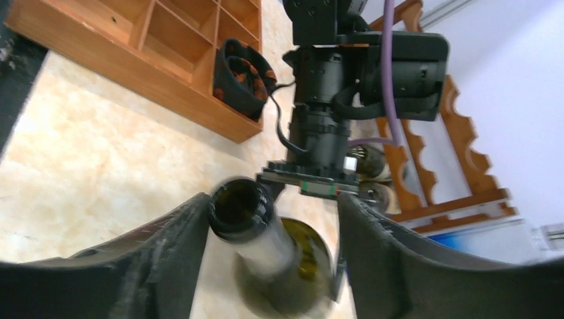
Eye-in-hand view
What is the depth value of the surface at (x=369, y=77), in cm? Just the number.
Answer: 23.4
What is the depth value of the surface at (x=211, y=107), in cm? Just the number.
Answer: 33.8
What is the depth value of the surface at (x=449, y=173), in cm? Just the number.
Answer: 68.0
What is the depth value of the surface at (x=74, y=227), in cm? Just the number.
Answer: 22.6
